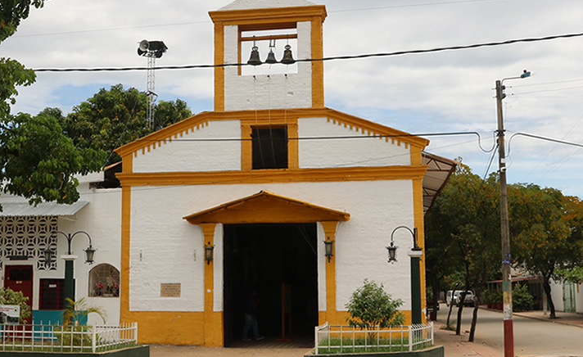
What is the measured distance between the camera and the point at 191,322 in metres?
20.3

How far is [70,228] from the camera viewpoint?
21.5 meters

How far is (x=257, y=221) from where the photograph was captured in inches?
797

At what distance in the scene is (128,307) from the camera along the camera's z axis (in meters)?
20.6

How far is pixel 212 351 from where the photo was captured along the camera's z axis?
19.1m

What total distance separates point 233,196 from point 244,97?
2.87 metres

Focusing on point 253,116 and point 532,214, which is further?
point 532,214

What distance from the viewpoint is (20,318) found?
1555 cm

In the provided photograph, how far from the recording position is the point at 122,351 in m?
14.7

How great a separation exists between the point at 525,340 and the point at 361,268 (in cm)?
937

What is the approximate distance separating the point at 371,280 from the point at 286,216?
9.38 ft

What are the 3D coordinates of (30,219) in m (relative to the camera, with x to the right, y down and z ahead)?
(-7.78, 1.23, 21.64)

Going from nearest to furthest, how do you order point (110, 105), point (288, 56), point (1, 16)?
point (1, 16) < point (288, 56) < point (110, 105)

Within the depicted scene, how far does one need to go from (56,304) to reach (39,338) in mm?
6704

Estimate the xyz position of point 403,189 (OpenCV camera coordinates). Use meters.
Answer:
(3.05, 0.30, 20.13)

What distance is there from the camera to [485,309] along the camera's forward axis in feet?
199

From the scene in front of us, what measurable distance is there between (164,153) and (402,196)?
690cm

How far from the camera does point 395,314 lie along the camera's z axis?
15.1 metres

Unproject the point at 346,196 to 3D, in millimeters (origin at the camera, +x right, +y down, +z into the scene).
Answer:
(1524, 507, 20316)

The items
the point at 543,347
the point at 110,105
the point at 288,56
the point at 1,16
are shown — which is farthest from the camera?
the point at 110,105

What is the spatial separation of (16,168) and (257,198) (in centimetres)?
738

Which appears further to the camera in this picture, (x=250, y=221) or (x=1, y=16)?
(x=250, y=221)

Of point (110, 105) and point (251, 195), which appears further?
point (110, 105)
